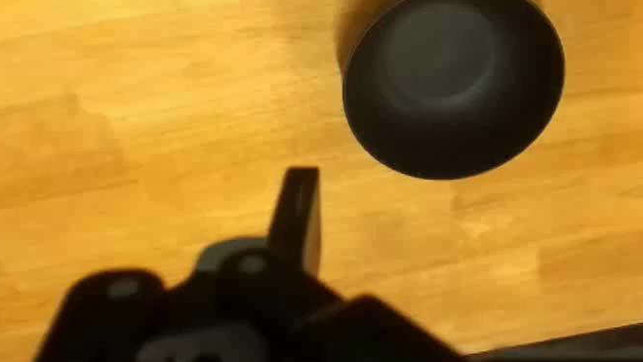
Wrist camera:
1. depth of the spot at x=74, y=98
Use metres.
0.61m
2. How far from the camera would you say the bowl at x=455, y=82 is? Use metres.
0.60m
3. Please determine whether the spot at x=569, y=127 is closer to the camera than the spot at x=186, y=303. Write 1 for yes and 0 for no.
0
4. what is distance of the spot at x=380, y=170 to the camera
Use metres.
0.65m
